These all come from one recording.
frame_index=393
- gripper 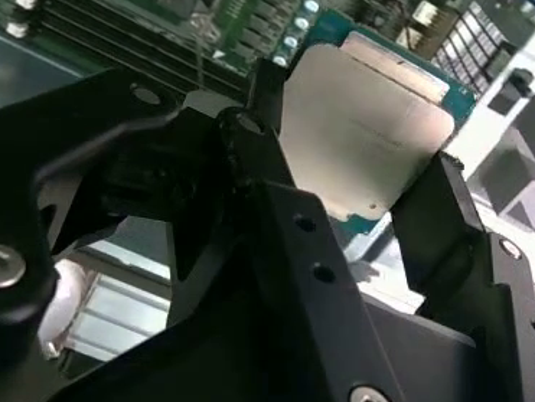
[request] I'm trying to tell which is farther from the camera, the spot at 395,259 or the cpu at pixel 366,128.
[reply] spot at 395,259
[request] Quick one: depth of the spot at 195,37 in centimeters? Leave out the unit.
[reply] 35.9
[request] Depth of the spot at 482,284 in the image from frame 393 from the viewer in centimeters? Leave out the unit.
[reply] 10.9
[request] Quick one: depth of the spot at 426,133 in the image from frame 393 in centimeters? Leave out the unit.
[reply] 14.3
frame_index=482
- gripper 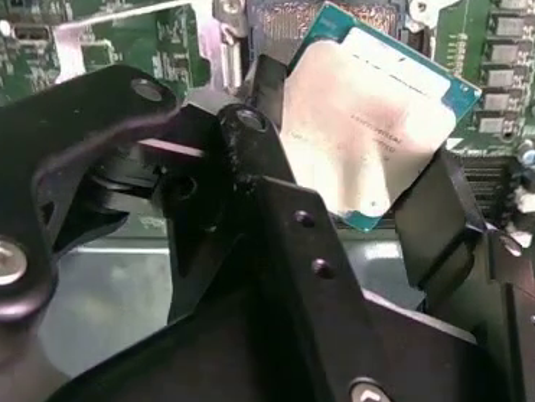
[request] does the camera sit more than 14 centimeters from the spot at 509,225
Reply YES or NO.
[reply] YES
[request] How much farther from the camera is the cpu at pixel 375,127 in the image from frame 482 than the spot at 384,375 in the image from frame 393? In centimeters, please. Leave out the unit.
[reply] 7.5
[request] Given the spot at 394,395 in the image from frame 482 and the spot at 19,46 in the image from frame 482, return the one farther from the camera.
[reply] spot at 19,46 in the image from frame 482
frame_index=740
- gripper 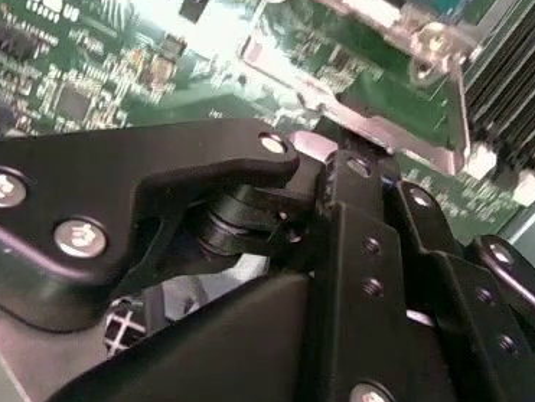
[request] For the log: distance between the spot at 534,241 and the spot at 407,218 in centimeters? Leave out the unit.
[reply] 10.4
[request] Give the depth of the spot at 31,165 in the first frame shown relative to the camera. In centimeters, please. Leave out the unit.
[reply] 8.1
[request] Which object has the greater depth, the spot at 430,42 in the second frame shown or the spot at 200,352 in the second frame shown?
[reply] spot at 430,42 in the second frame shown
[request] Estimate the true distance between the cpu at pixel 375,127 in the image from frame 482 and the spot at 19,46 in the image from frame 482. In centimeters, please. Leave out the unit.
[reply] 15.8
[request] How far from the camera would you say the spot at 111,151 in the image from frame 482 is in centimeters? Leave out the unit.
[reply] 10.4
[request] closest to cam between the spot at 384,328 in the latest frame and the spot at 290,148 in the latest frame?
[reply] spot at 384,328 in the latest frame
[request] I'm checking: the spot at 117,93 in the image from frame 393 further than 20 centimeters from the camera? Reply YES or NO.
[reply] NO
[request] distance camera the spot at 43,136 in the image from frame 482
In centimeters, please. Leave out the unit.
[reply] 8.7
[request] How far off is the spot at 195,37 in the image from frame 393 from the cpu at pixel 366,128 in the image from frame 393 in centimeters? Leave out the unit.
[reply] 24.1
